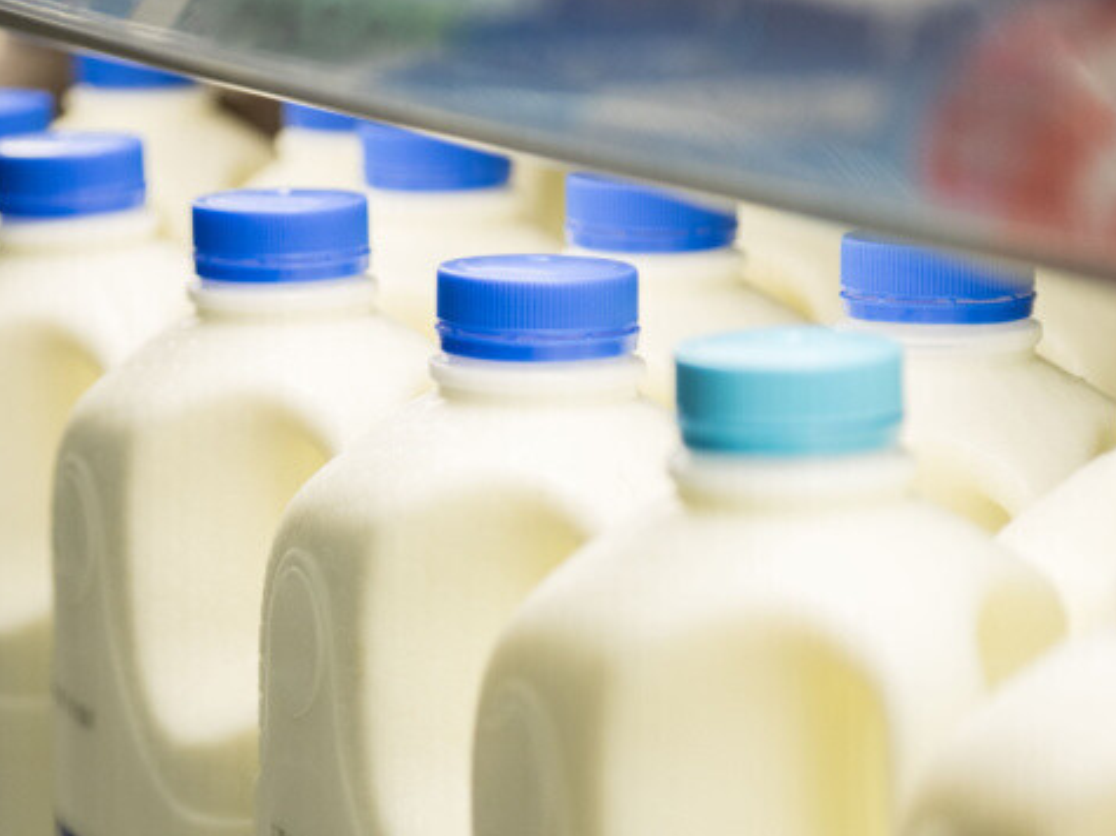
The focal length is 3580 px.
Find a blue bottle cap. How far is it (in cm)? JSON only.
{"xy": [790, 393], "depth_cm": 64.1}
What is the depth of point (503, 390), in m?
0.722
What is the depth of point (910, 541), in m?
0.647
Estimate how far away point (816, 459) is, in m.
0.645
